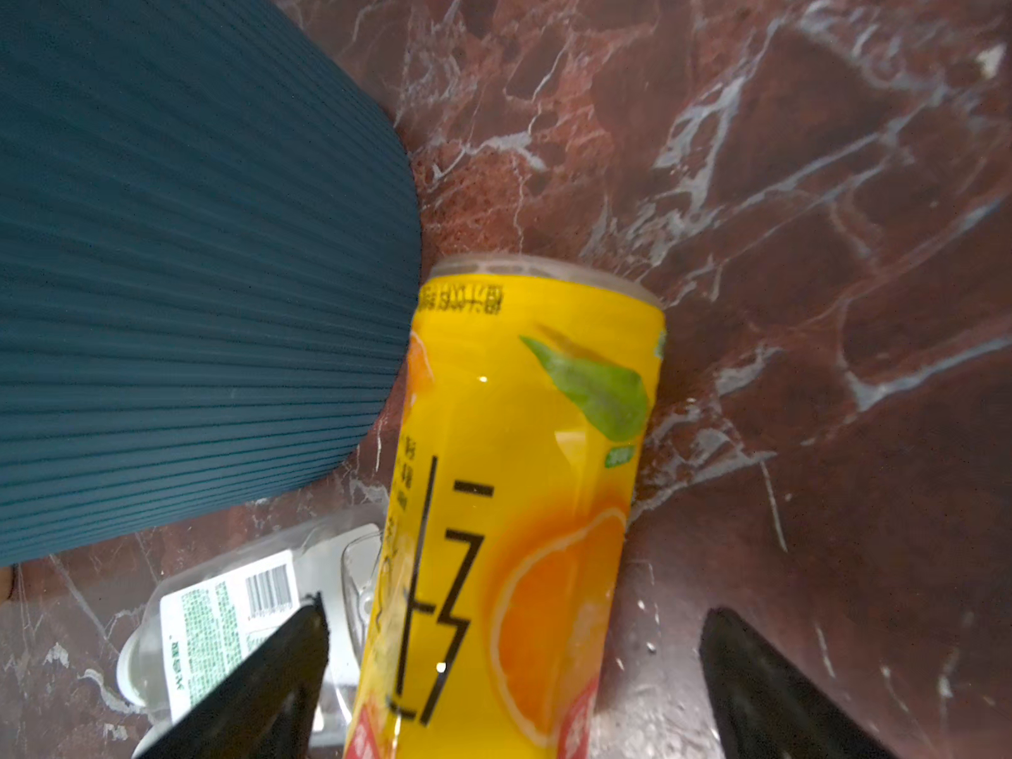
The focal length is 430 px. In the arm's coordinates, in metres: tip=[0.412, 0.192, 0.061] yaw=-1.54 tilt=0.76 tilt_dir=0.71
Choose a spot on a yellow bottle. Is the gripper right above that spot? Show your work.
Yellow bottle: pixel (528, 427)
Spot straight below the gripper: (505, 627)
Offset right in the image ≈ 0.010 m
Offset up in the image ≈ 0.042 m
Image right, in the arm's axes = (cos(yaw), sin(yaw)) = (cos(-1.54), sin(-1.54)) = (0.031, -1.000)
Image up, in the arm's axes = (-sin(yaw), cos(yaw)) = (1.000, 0.031)
Move = offset right × image right + offset up × image up = 0.010 × (0.031, -1.000) + 0.042 × (1.000, 0.031) = (0.042, -0.009) m
Target = tip + move = (0.412, 0.192) + (0.042, -0.009) = (0.454, 0.183) m
Distance to move = √(0.042² + (-0.009)²) = 0.043 m
Lined up (within 0.02 m)? 0.043 ≥ 0.02, so no
